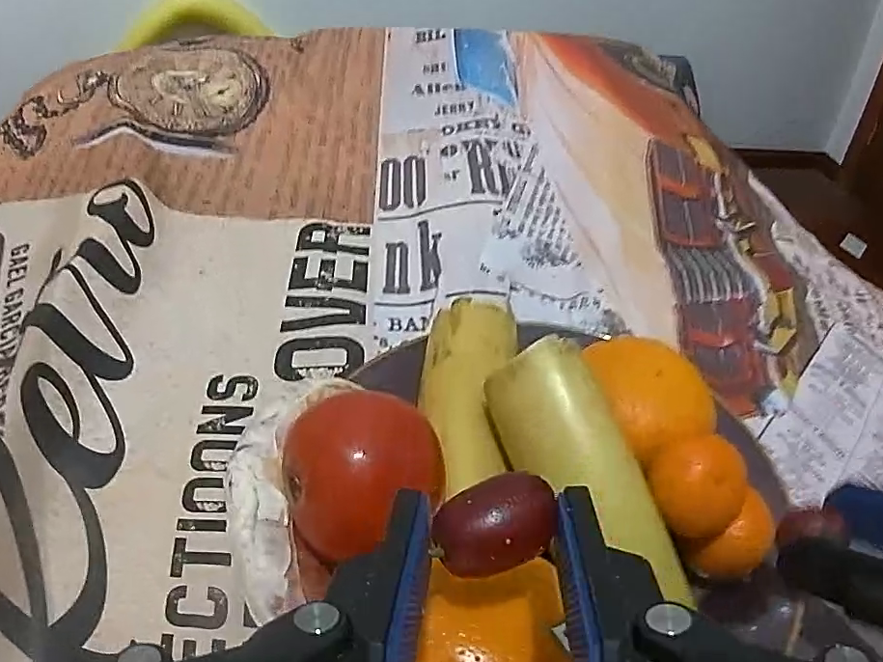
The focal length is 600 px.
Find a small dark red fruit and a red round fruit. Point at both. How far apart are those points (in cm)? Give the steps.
Small dark red fruit: pixel (498, 524), depth ≈ 11.2 cm
Red round fruit: pixel (359, 446), depth ≈ 15.4 cm
Gap across the image ≈ 3.8 cm
Depth gap = 15.4 − 11.2 = 4.2 cm
Total distance = √(gap across the image² + depth gap²) = √(3.8² + 4.2²) = 5.7 cm
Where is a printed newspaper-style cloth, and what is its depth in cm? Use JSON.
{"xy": [193, 228], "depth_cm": 30.4}
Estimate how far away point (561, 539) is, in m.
0.106
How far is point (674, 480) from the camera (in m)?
0.178
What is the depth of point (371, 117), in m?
0.413
